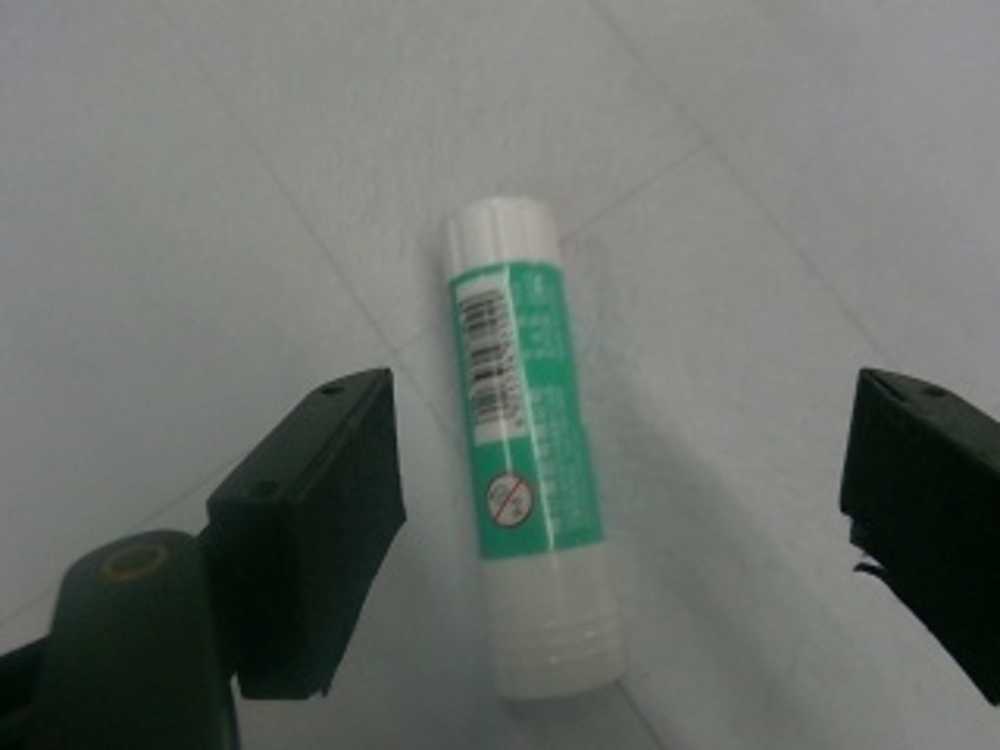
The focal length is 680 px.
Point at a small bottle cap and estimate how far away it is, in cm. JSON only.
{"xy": [501, 229], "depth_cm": 13.8}
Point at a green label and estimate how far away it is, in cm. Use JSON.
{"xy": [535, 507], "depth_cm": 13.0}
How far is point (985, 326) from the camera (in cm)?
16.0
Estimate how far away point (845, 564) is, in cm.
15.1
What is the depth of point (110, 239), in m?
0.16
